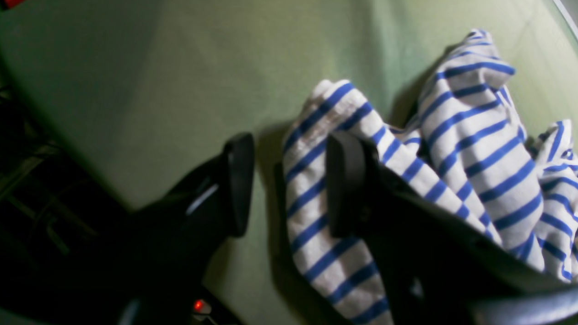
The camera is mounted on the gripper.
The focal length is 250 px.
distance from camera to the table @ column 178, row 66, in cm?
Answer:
approx. 16.2 centimeters
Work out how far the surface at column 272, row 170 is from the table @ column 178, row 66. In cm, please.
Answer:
approx. 9.1 centimeters
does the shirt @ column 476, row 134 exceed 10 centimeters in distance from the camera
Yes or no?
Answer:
yes
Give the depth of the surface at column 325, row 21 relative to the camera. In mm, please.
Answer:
approx. 212 millimeters
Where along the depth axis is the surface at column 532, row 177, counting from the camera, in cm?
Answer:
approx. 16.1 centimeters
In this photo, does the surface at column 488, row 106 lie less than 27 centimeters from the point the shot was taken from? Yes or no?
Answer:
yes
